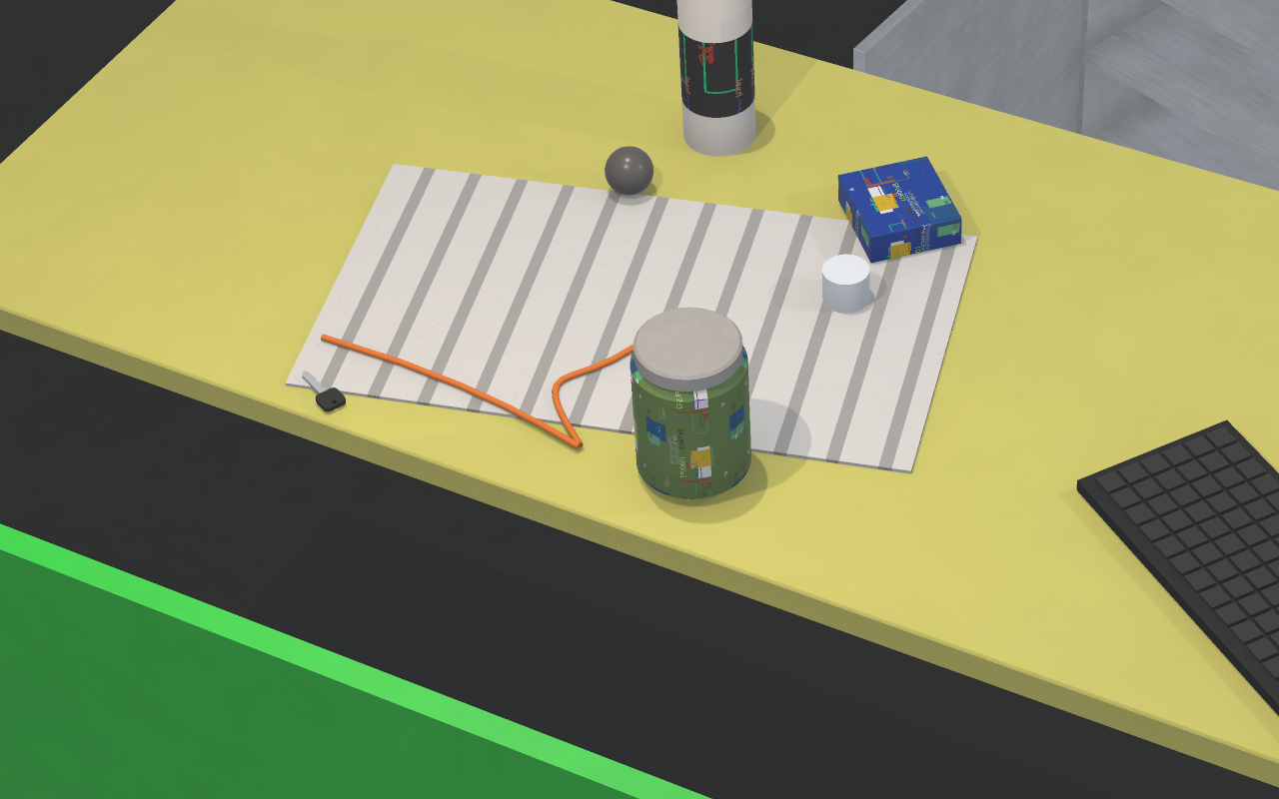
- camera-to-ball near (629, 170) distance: 8.8 ft
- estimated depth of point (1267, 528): 7.8 ft
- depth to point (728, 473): 7.9 ft
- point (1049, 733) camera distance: 11.5 ft
